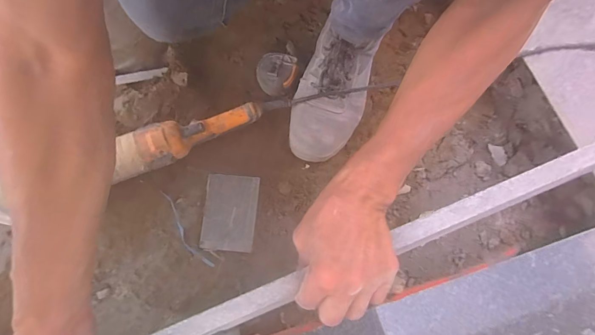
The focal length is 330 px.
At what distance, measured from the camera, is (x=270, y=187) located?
0.565m

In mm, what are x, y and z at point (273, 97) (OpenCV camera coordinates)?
(-43, -130, 615)

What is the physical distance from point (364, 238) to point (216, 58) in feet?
1.510

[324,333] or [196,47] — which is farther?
[196,47]

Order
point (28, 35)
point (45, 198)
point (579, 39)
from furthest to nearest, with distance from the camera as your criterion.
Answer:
point (579, 39), point (45, 198), point (28, 35)

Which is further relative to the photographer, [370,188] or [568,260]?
[568,260]

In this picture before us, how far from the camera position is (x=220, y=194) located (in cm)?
54.4

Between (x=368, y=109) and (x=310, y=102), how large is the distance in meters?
0.130

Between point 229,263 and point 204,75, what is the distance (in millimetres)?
329

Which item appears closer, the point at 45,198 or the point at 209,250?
the point at 45,198

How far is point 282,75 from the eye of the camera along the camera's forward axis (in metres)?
0.580

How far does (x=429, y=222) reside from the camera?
0.341m

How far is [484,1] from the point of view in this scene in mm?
291

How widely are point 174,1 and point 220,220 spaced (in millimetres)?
315

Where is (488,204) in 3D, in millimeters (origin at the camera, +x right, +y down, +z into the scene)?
(200, 38, 349)

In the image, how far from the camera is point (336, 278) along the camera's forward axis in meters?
0.288

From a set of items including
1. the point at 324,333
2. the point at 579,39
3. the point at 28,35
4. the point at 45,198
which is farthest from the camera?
the point at 579,39

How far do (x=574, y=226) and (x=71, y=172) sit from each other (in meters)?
0.675

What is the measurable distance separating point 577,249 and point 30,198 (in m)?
0.588

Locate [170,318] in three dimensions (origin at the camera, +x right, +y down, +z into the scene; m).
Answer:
(-0.191, 0.227, 0.502)

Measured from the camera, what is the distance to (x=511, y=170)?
21.88 inches

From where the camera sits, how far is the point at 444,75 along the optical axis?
11.74 inches

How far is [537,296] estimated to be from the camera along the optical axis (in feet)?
1.316
